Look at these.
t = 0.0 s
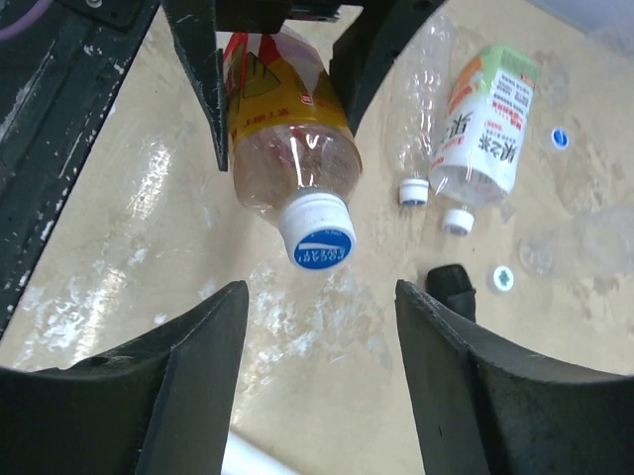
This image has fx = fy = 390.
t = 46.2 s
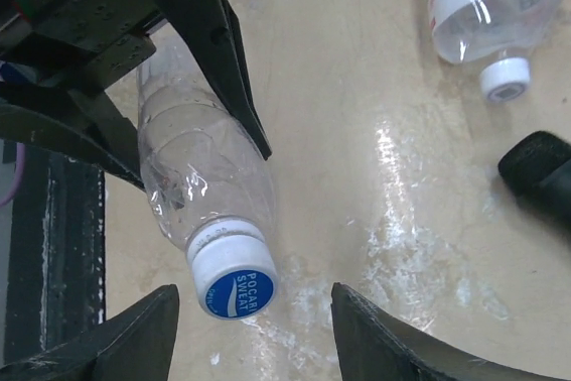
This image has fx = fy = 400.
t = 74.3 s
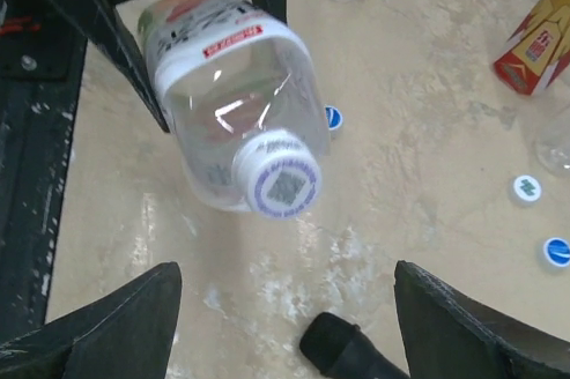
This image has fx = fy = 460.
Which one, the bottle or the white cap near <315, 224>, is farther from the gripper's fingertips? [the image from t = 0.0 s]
the bottle
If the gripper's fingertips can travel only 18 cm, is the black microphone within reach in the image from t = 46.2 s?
no
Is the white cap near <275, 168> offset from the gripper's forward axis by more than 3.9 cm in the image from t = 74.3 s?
no
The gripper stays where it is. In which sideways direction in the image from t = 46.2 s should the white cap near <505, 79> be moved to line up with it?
left
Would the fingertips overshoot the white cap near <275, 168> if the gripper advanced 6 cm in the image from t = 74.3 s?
yes
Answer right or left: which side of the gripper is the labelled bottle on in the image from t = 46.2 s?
left
